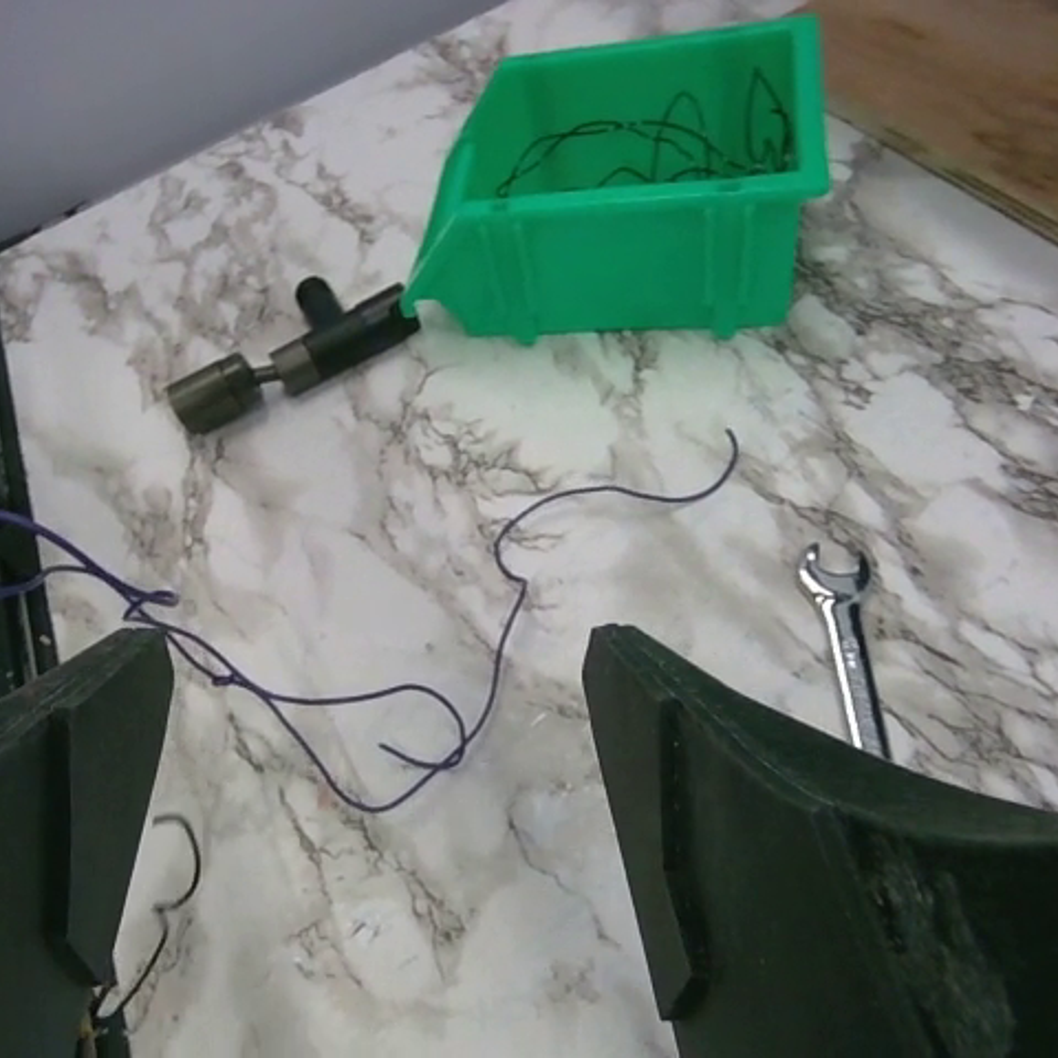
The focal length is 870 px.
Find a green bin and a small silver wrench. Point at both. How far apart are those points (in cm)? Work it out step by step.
Green bin: at (649, 199), depth: about 33.1 cm
Small silver wrench: at (834, 594), depth: about 30.6 cm
Offset in the image plane: about 16.1 cm
Depth offset = 33.1 - 30.6 = 2.5 cm
Straight-line distance = sqrt(offset in the image plane^2 + depth offset^2) = sqrt(16.1^2 + 2.5^2) = 16.3 cm
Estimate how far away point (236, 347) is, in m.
0.471
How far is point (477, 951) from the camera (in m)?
0.274
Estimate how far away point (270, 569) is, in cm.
38.0
